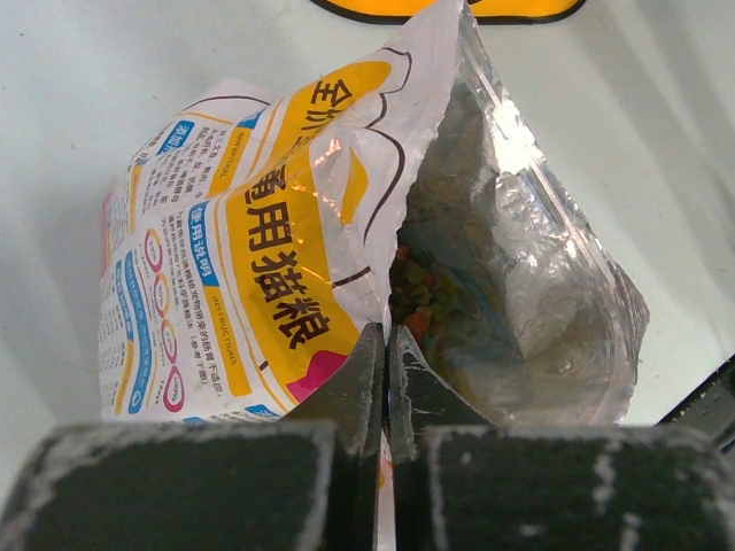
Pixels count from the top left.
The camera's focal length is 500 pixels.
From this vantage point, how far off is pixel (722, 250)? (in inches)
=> 20.8 inches
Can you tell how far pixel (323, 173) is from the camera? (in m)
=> 0.169 metres
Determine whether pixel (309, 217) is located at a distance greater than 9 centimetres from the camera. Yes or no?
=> yes
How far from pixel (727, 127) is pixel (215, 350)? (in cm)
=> 64.3 centimetres
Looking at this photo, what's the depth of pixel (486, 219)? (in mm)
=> 239 millimetres
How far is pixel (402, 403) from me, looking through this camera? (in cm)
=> 8.9 centimetres
